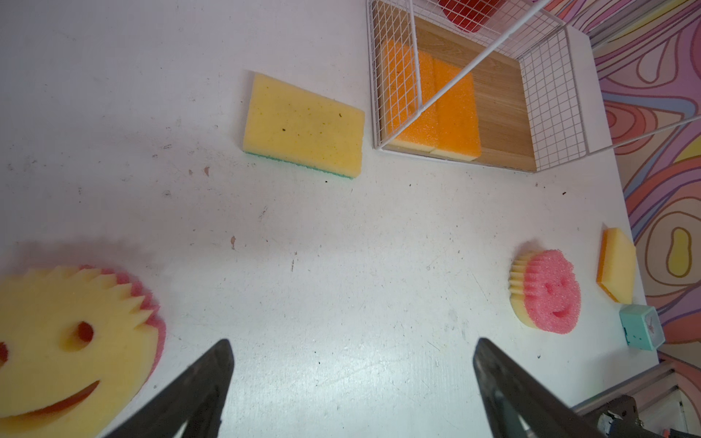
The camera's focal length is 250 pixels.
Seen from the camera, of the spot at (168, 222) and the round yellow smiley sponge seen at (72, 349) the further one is the spot at (168, 222).
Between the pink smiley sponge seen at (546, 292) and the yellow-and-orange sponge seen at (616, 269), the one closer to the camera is the pink smiley sponge.
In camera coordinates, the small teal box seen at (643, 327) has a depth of 43.0 cm.
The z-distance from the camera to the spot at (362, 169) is 28.5 cm.
